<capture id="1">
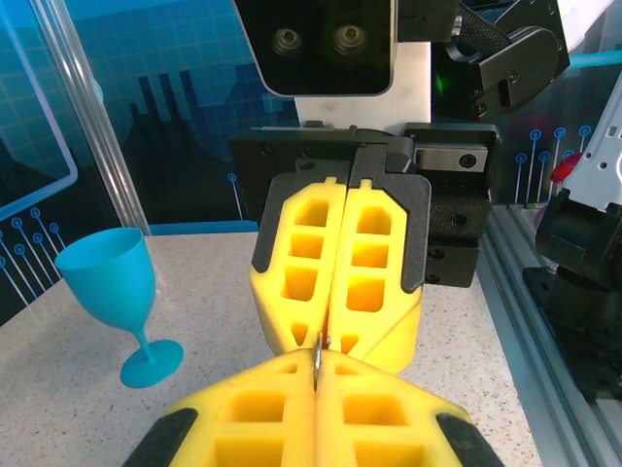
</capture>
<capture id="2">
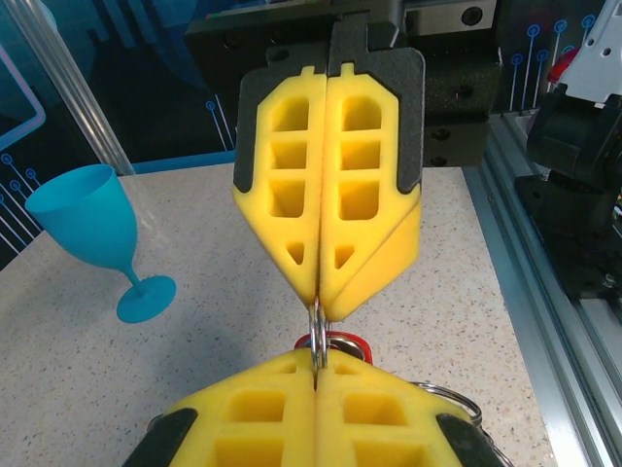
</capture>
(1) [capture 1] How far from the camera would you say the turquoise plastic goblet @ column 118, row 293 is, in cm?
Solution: 37.0
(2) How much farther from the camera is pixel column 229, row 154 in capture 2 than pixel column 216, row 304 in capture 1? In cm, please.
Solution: 22.6
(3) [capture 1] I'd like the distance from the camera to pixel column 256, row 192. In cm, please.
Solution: 15.8
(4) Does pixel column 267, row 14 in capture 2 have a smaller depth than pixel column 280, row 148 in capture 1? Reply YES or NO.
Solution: YES
